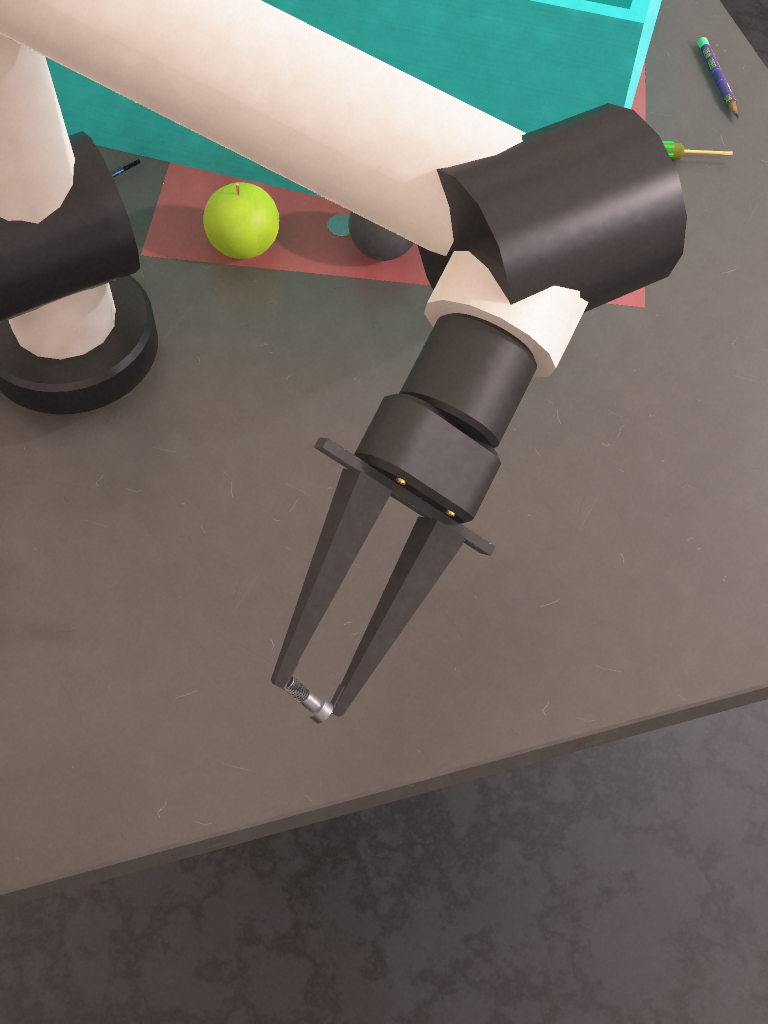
1. I want to know how far the coin at (339, 225) is from the camera.
1: 59.7 centimetres 2: 36.3 centimetres 3: 160.8 centimetres 4: 97.9 centimetres
4
2. Depth comparison between pixel (294, 686) and the pen at (718, 75): which is farther?
1: pixel (294, 686) 2: the pen at (718, 75)
2
3. Compute the depth of pixel (327, 532) in camera coordinates.
1: 29.0 centimetres 2: 58.1 centimetres
2
4. Need the closer of pixel (109, 524) and pixel (465, 274) to the camera.
1: pixel (109, 524) 2: pixel (465, 274)
2
5. How far off is the bolt at (311, 702) from whoever took this picture?
1: 111.3 centimetres 2: 213.2 centimetres 3: 58.1 centimetres
3
6. i need the depth for pixel (361, 188)
1: 38.3 centimetres 2: 24.1 centimetres 3: 15.2 centimetres 4: 60.8 centimetres
4
7. How far does the camera sit from pixel (428, 459)?
1: 26.5 centimetres 2: 127.8 centimetres 3: 280.6 centimetres 4: 58.2 centimetres
4
8. I'd like the distance from the camera to pixel (359, 87).
1: 59.4 centimetres 2: 110.4 centimetres
1
